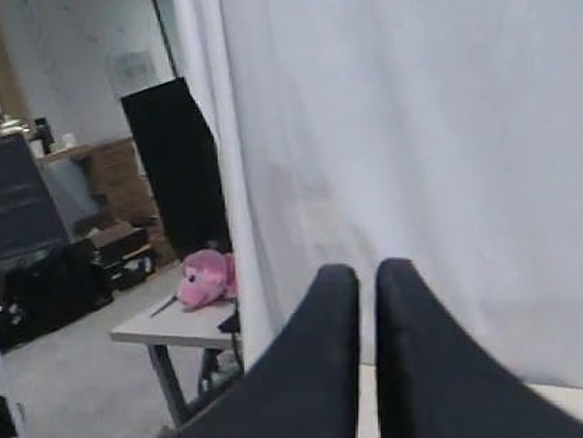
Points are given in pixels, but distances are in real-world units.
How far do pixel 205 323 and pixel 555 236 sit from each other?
41.53 inches

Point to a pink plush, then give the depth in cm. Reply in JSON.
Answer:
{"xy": [202, 280], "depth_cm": 179.7}

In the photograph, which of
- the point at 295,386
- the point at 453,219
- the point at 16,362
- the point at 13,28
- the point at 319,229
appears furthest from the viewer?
the point at 13,28

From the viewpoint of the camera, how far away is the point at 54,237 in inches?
54.05

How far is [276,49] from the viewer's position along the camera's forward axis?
3.465 feet

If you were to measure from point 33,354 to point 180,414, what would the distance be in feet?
8.133

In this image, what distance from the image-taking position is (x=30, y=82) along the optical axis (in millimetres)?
4723

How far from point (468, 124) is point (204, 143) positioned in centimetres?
126.3

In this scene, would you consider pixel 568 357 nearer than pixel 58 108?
Yes

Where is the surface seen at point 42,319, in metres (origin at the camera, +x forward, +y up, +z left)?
(4.463, -0.601, 1.511)

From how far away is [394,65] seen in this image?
941mm

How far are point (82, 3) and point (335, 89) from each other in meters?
4.277

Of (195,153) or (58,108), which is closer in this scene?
(195,153)

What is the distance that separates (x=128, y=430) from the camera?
2.994 meters

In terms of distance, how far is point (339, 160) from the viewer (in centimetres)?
104.9

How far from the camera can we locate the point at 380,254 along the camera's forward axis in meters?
1.065

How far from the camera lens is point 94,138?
4.918 metres

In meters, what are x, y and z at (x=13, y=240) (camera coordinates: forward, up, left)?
(1.373, -0.038, 0.525)
